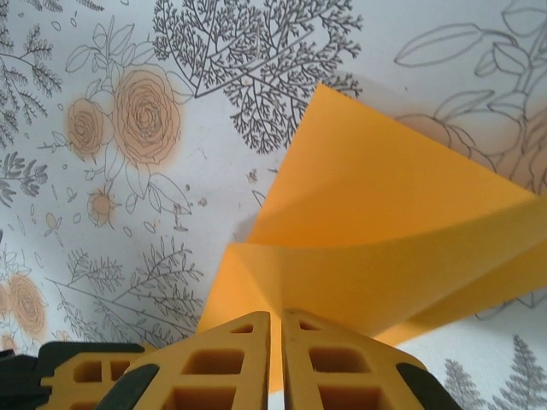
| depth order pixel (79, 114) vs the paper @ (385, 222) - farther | pixel (79, 114) |
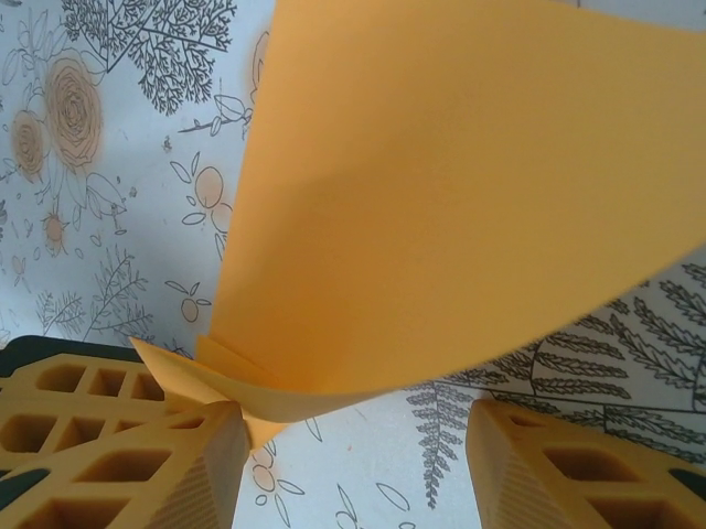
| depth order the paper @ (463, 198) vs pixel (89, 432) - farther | pixel (89, 432) |
